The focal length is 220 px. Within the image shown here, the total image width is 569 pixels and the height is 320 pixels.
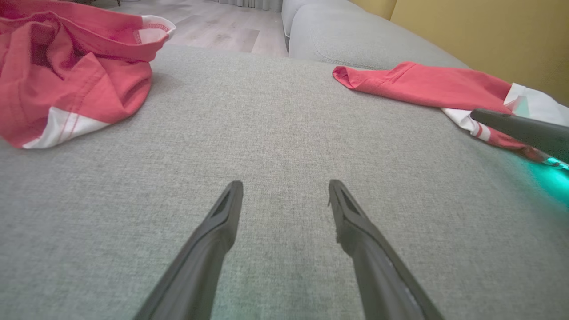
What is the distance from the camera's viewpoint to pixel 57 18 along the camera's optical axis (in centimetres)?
16.5

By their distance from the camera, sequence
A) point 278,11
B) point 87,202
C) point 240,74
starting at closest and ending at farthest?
point 87,202 < point 240,74 < point 278,11

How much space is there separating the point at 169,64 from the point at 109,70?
9.5 centimetres

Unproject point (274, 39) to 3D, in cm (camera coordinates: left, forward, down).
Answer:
(9.1, 188.1, -114.1)

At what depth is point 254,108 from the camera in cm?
20.9

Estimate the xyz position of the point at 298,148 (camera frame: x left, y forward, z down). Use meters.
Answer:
(-0.011, 0.176, -0.017)

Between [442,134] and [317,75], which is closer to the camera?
[442,134]

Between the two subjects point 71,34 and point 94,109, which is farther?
point 71,34

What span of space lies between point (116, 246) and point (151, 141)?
0.081 meters

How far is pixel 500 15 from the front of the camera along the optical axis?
0.649 metres

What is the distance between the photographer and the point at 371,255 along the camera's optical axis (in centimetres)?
6.9

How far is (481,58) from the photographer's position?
2.326 ft

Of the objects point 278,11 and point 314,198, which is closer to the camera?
point 314,198

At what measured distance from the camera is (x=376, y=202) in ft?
0.494

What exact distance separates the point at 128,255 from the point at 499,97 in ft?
1.520

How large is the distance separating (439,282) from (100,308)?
0.577 feet

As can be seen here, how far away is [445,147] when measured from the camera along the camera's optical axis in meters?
0.204

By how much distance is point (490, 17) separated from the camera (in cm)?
68.5

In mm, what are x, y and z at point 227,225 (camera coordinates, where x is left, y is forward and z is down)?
(21, 79, 20)

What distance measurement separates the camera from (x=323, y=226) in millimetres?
134

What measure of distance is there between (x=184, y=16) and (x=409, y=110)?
103.87 inches

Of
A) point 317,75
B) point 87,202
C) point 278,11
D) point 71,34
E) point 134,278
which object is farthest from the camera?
point 278,11

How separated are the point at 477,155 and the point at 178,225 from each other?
260 mm
